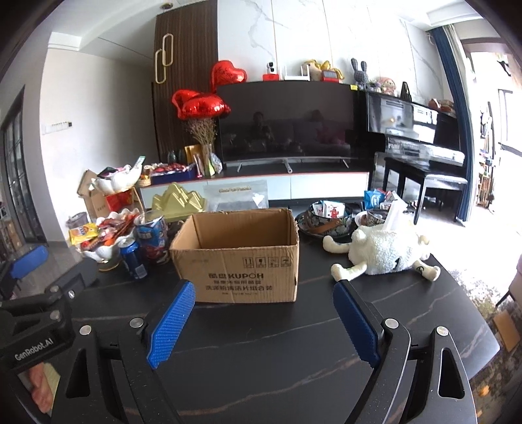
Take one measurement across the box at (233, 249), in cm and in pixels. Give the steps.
Physical size: about 20.5 cm
Edge pixels: (233, 211), (235, 302)
Size in the image = sqrt((235 - 233)^2 + (302 - 211)^2) = 91 px
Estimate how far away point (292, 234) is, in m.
0.41
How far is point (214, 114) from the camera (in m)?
1.33
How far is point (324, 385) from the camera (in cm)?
23.1
